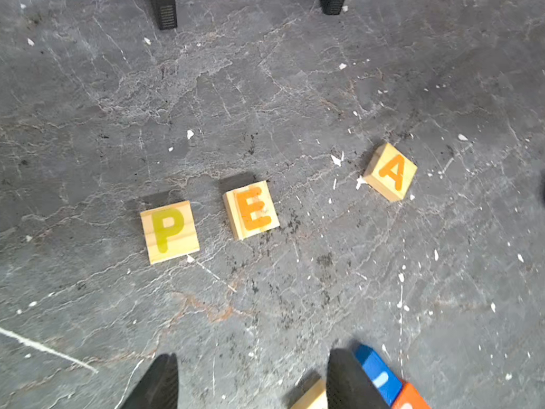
### Tell me whether the yellow letter near (171,212) is left or right of the end effector.
left

### Is the gripper going to be short of the yellow letter near (171,212) even after moving 10 in in the direction it points? (yes/no)
No

### Does the TCP fall short of the wooden block near (249,201) after 2.9 in along its heading? (yes/no)
Yes

### Determine whether the gripper is lined up with the wooden block near (249,201) to a tolerance of 2 in. (yes/no)
Yes

